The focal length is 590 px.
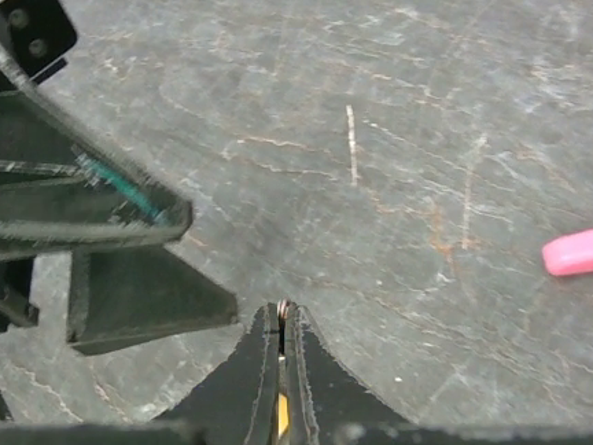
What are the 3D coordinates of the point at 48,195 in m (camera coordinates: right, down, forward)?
(-0.077, -0.008, 0.183)

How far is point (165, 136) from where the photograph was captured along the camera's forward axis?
489 mm

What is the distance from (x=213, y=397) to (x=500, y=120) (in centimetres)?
36.7

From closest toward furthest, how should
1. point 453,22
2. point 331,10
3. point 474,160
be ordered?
point 474,160 < point 453,22 < point 331,10

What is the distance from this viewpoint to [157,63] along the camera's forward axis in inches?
20.92

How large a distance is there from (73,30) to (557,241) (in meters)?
0.281

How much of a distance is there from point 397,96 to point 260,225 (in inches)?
5.45

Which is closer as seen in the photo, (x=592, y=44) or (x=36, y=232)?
(x=36, y=232)

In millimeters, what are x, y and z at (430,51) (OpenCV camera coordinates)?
(100, -127, 450)

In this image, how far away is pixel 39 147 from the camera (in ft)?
0.632

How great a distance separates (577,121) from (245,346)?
0.350m

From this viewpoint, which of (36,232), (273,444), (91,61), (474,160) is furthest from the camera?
(91,61)

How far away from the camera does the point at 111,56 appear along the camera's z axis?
552 millimetres

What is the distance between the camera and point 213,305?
0.842 ft

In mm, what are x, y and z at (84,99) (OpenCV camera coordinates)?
(-192, -111, 538)

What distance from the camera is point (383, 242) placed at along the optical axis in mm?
392

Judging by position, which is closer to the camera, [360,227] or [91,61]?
[360,227]

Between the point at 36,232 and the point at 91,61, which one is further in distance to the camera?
the point at 91,61

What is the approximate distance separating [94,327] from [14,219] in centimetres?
8.9

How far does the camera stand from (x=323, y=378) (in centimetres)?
9.4

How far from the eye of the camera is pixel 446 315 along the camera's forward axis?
0.358m

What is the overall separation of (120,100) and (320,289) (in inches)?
10.39

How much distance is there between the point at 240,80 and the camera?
1.617ft
